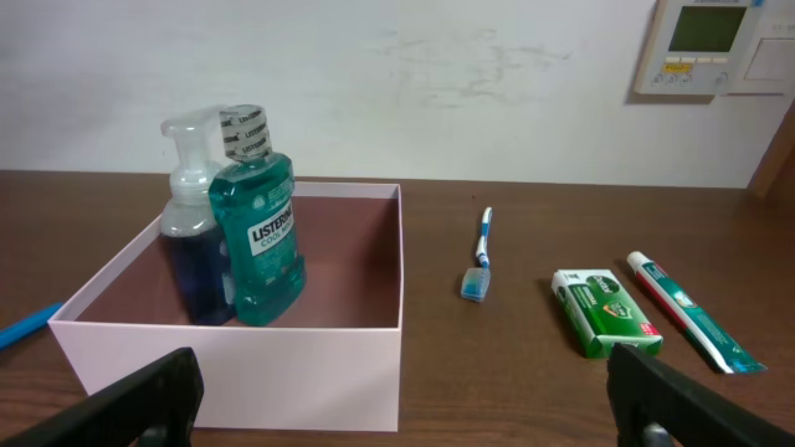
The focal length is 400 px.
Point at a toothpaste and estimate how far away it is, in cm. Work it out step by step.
Location: (711, 339)
Opposite edges: (627, 259), (745, 371)
Span in pixels = √((745 − 627)² + (371 − 259)²) = 163 px
Real span ≈ 13.7 cm
Depth = focal length × real span / span in pixels = 400 × 13.7 / 163 = 33.6 cm
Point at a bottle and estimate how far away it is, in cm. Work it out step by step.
Location: (252, 186)
Opposite edges: (217, 219), (293, 210)
Span in pixels = √((293 − 217)² + (219 − 210)²) = 77 px
Real span ≈ 5.9 cm
Depth = focal length × real span / span in pixels = 400 × 5.9 / 77 = 30.6 cm
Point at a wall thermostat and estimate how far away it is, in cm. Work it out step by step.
Location: (702, 29)
Opposite edges: (646, 47), (748, 47)
Span in pixels = 748 − 646 = 102 px
Real span ≈ 13.4 cm
Depth = focal length × real span / span in pixels = 400 × 13.4 / 102 = 52.5 cm
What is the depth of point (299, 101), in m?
0.575
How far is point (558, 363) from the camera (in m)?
0.313
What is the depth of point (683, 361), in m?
0.316
